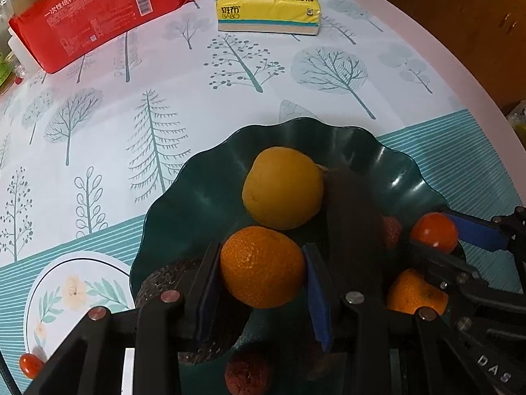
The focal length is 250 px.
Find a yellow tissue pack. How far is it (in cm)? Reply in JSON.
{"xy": [268, 9], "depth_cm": 25.5}
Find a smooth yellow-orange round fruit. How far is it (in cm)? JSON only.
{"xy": [283, 188], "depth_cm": 14.3}
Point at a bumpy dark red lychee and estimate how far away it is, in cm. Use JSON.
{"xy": [248, 375], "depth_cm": 11.3}
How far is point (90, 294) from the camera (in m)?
0.159
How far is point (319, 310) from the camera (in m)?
0.081
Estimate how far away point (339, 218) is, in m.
0.141
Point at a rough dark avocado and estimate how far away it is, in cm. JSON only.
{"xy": [228, 331], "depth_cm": 11.7}
